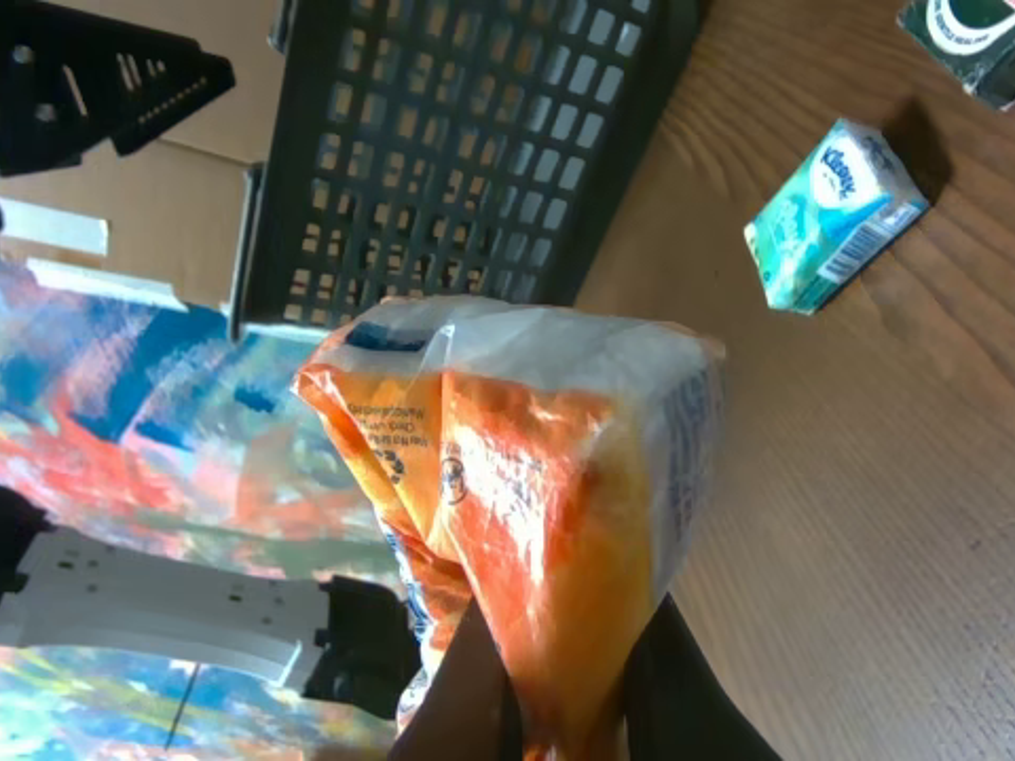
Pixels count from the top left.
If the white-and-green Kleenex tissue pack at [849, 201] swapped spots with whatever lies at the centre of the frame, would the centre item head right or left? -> right
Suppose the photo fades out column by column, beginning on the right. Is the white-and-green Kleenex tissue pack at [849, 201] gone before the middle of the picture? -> yes
